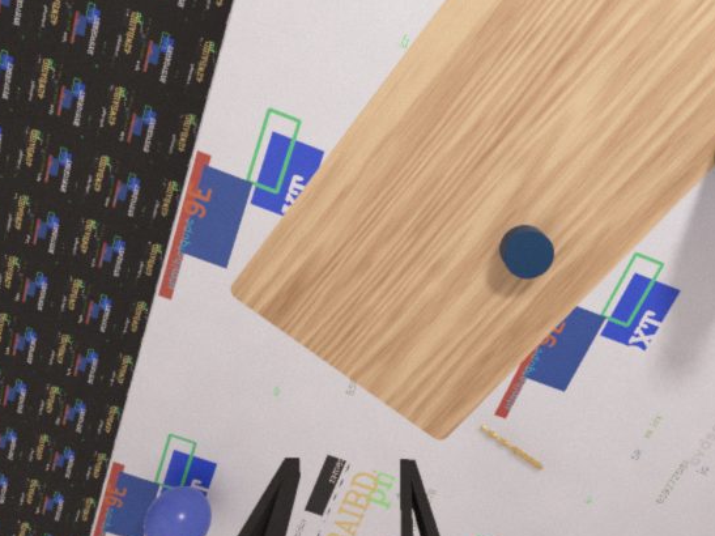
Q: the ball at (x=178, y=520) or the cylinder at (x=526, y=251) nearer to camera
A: the cylinder
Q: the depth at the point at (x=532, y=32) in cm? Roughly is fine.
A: about 36 cm
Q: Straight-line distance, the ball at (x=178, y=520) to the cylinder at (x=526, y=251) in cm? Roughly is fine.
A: about 37 cm
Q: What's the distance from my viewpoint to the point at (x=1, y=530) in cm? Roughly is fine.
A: about 164 cm
